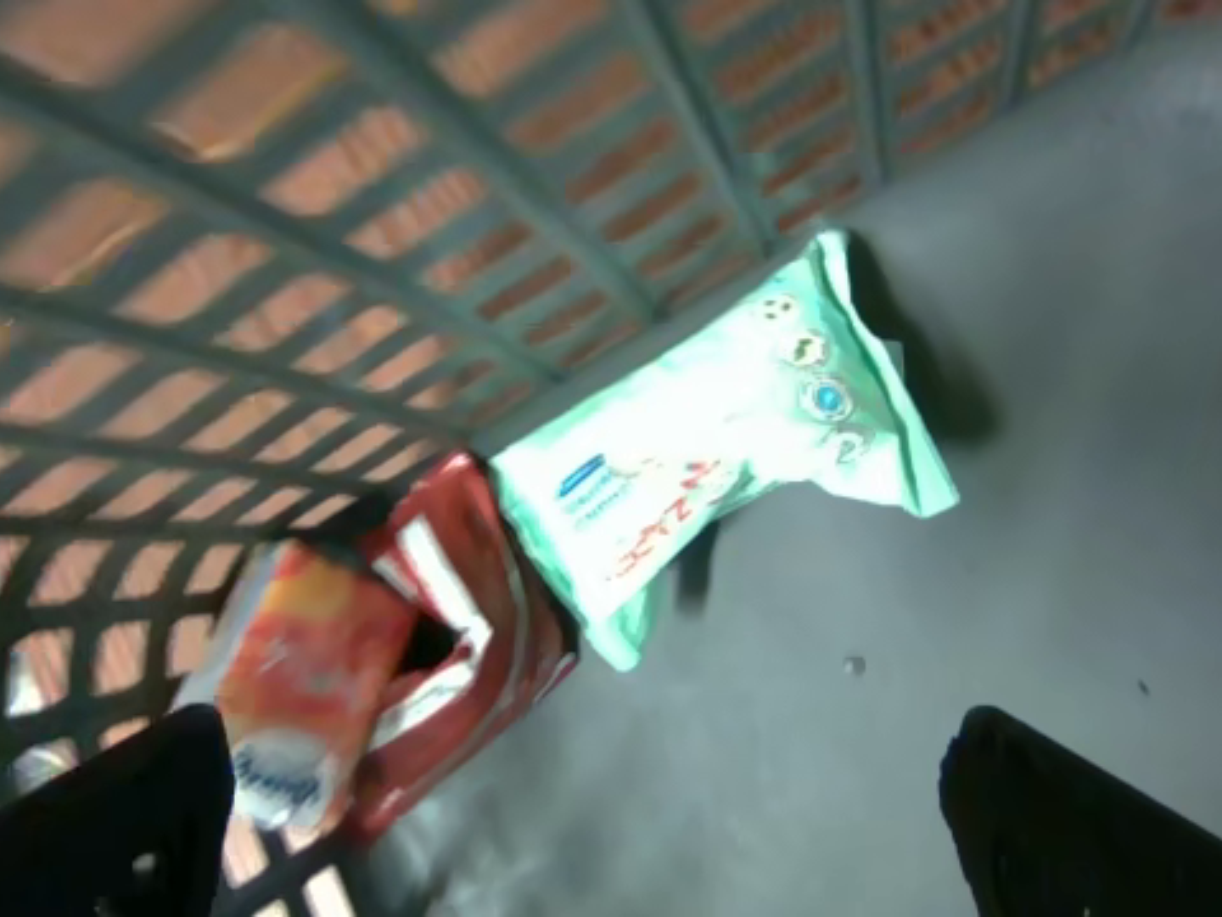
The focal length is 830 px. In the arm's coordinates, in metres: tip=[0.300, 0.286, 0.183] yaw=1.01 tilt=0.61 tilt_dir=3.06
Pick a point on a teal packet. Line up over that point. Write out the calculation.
Teal packet: pixel (770, 406)
Going straight down, the gripper lands at: (744, 613)
Gap right in the image: about 0.011 m
Gap up in the image: about 0.058 m
Image right, in the arm's axes = (cos(yaw), sin(yaw)) = (cos(1.01), sin(1.01)) = (0.532, 0.847)
Image up, in the arm's axes = (-sin(yaw), cos(yaw)) = (-0.847, 0.532)
Move = gap right * image right + gap up * image up = 0.011 * (0.532, 0.847) + 0.058 * (-0.847, 0.532) = (-0.043, 0.040) m
Target = tip + move = (0.300, 0.286) + (-0.043, 0.040) = (0.257, 0.326) m
Distance to move = sqrt((-0.043)^2 + 0.040^2) = 0.059 m
Already lined up (within 0.02 m)? 0.059 >= 0.02, so no
